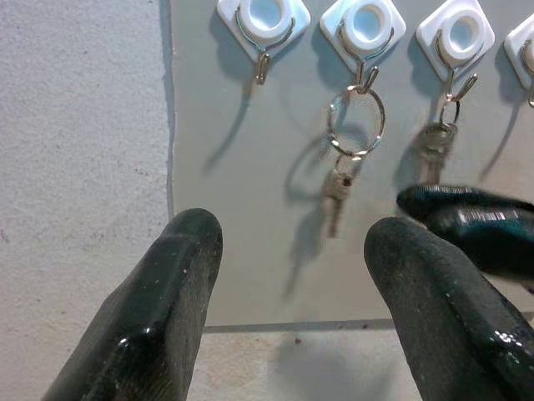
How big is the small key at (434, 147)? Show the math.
True span: about 3.6 cm
Endpoints: (426, 173), (443, 123)
Apparent span = sqrt((443 - 426)^2 + (173 - 123)^2) = 53 px
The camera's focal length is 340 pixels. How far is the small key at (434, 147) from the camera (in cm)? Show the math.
Distance = focal length * true span / apparent span = 340 * 3.6 / 53 = 23.1 cm
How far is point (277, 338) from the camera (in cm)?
26.3
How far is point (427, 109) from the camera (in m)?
0.228
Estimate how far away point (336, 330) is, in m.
0.270
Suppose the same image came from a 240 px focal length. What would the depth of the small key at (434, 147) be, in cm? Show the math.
Distance = focal length * true span / apparent span = 240 * 3.6 / 53 = 16.3 cm
